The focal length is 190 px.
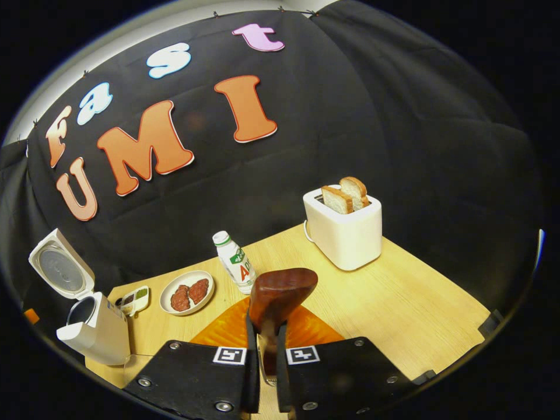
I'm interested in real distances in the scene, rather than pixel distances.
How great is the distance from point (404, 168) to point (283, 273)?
2.518ft

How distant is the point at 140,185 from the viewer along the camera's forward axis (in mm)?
500

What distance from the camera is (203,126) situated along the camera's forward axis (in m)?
0.513

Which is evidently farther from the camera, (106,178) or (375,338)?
(106,178)

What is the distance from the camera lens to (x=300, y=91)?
1.745 feet

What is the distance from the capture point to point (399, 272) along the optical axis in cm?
30.3

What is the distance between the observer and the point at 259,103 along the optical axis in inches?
20.76

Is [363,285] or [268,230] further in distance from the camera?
[268,230]

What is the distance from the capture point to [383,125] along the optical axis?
0.592 metres

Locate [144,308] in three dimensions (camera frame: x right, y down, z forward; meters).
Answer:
(-0.419, 0.355, 0.396)

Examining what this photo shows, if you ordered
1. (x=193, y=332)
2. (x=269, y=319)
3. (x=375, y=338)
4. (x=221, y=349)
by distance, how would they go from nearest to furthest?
(x=221, y=349) → (x=269, y=319) → (x=375, y=338) → (x=193, y=332)

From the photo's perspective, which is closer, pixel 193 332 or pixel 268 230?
pixel 193 332

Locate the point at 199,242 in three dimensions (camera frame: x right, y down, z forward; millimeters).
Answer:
(-294, 138, 633)

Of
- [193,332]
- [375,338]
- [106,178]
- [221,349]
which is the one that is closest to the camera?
[221,349]

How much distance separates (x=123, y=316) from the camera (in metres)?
0.315

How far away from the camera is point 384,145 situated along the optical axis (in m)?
0.630

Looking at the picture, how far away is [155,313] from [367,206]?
2.058 feet

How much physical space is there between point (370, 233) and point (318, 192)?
0.190 meters

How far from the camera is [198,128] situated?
0.509m

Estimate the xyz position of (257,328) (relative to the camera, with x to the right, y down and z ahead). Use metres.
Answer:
(-0.012, 0.080, 0.089)

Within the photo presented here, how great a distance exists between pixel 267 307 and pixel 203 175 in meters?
0.572

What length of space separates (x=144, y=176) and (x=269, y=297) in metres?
0.633

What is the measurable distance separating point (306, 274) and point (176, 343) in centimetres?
7.5
